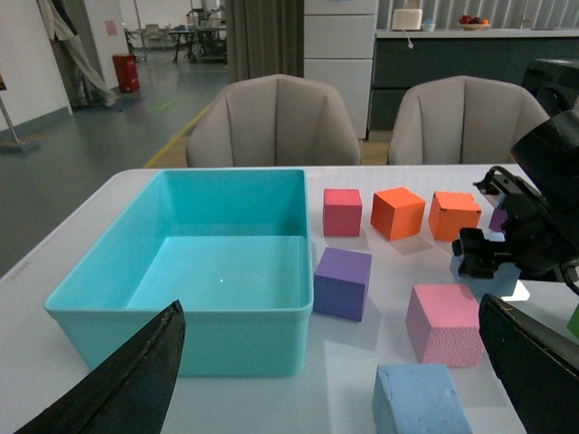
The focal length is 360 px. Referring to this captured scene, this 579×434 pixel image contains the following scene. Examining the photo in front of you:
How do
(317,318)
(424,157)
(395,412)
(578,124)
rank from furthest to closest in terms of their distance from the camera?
(424,157), (317,318), (578,124), (395,412)

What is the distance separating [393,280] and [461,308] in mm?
147

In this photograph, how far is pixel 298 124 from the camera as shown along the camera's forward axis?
3.353 feet

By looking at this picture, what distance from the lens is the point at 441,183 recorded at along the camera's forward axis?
30.88 inches

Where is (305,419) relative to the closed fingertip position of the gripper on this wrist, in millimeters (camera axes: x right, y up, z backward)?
(6, -161, -230)

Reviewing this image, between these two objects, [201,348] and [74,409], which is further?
[201,348]

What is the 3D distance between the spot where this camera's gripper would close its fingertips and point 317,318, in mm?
351

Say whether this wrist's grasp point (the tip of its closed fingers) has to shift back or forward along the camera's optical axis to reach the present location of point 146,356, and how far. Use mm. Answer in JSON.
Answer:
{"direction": "back", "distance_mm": 24}

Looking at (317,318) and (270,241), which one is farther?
(270,241)

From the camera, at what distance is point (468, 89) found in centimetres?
103.5

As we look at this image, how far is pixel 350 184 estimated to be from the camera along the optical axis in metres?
0.78

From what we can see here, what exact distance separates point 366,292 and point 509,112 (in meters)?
0.86

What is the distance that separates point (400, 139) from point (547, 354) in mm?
961

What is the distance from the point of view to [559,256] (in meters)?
0.34

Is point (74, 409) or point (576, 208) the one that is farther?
point (576, 208)

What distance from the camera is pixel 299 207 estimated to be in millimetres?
589

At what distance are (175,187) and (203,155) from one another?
1.364ft

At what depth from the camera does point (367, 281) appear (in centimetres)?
42.5

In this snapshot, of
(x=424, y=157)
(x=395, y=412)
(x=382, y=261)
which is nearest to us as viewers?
(x=395, y=412)

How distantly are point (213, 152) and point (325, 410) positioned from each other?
0.80 meters

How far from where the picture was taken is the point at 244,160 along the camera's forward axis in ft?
3.49

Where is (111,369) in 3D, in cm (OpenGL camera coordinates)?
(-3.6, -3.0, -7.3)

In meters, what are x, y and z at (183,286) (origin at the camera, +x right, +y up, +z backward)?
(-0.145, -0.087, -0.494)

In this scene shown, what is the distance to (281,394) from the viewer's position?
354 millimetres

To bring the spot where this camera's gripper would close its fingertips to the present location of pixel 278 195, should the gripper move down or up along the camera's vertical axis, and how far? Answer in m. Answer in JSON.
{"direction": "up", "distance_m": 0.066}

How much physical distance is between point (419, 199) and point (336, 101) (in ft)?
1.71

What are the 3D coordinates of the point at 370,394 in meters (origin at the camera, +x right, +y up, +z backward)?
(0.079, -0.168, -0.351)
